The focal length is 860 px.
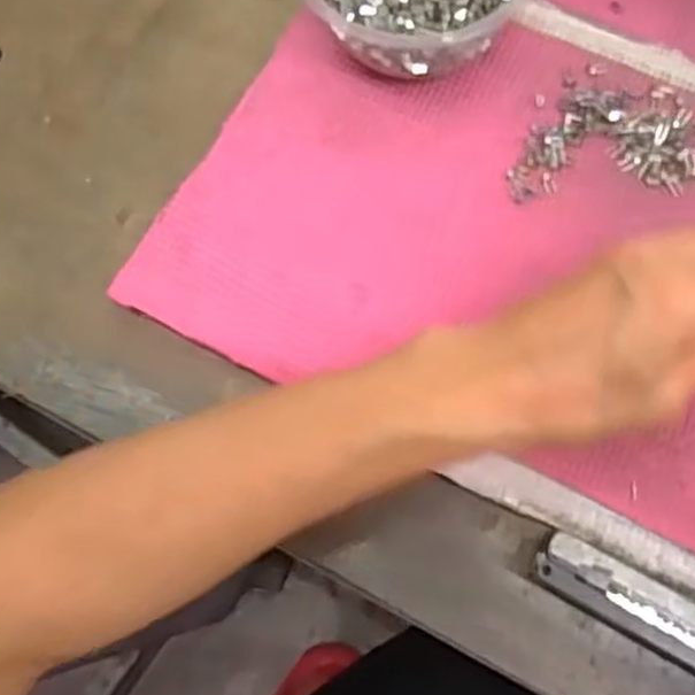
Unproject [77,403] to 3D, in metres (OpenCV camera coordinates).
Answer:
(-0.121, 0.025, 0.409)

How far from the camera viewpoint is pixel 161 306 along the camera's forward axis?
400mm

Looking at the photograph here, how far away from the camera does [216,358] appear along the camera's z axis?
1.306ft

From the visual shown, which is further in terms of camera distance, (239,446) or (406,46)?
(406,46)

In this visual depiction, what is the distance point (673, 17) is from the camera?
0.42 metres

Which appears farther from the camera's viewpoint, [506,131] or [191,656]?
[191,656]

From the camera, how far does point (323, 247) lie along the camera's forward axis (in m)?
0.41

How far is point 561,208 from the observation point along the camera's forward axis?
399 mm

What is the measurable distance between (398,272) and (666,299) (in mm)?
142

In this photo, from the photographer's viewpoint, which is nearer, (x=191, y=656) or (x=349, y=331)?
(x=349, y=331)

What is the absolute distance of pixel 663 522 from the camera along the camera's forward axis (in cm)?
35.7

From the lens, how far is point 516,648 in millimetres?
361

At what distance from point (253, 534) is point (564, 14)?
11.66 inches

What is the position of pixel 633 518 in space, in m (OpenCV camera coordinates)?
(0.121, 0.072, 0.359)

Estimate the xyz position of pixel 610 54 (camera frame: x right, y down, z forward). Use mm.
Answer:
(132, -147, 416)

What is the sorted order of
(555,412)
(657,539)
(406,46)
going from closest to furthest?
(555,412)
(657,539)
(406,46)

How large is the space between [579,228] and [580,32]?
0.10m

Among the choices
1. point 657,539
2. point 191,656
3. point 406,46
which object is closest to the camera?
point 657,539

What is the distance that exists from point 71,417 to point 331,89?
0.647 ft

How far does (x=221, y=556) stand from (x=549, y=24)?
297mm

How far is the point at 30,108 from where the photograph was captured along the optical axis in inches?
17.72

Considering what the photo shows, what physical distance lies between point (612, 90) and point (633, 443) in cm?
17.5

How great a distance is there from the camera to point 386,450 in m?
0.30
